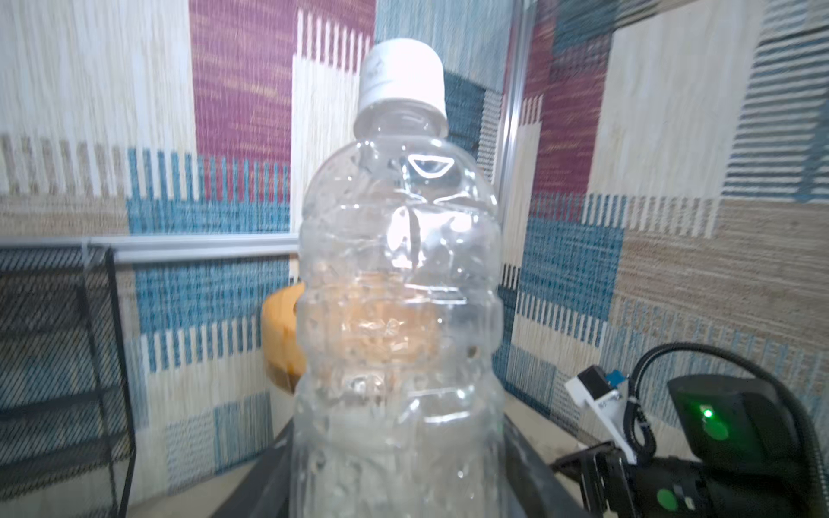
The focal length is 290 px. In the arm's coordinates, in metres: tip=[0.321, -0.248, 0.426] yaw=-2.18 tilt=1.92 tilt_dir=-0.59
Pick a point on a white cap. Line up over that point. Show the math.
White cap: pixel (398, 83)
Spot straight below the gripper: (396, 417)
Offset right in the image: about -0.002 m
Offset up in the image: about 0.005 m
Image right, in the arm's axes = (cos(yaw), sin(yaw)) = (cos(-2.18), sin(-2.18)) = (-0.572, -0.820)
Image up, in the arm's axes = (-sin(yaw), cos(yaw)) = (0.820, -0.572)
Move = offset right * image right + offset up * image up = -0.002 * (-0.572, -0.820) + 0.005 * (0.820, -0.572) = (0.005, -0.001) m
Target = tip + move = (0.321, -0.248) + (0.005, -0.001) = (0.326, -0.249) m
Length of the move = sqrt(0.005^2 + (-0.001)^2) = 0.005 m
Already lined up (within 0.02 m)? 0.005 < 0.02, so yes
